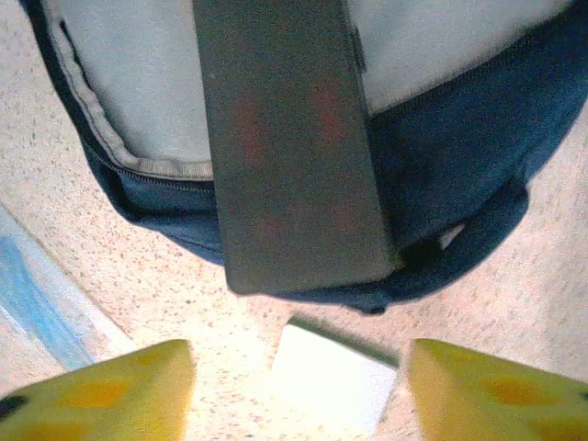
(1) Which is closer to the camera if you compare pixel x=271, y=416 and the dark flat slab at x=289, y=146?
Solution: The dark flat slab at x=289, y=146
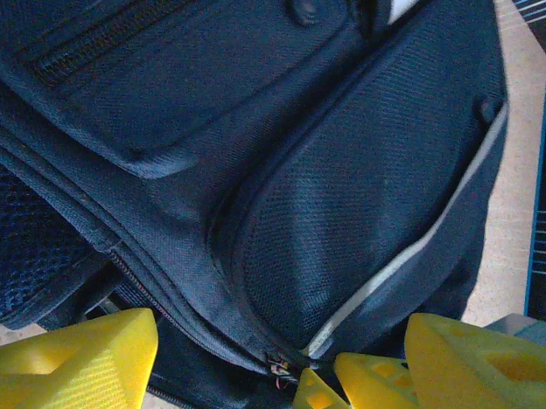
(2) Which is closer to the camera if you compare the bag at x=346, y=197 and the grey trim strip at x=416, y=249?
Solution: The bag
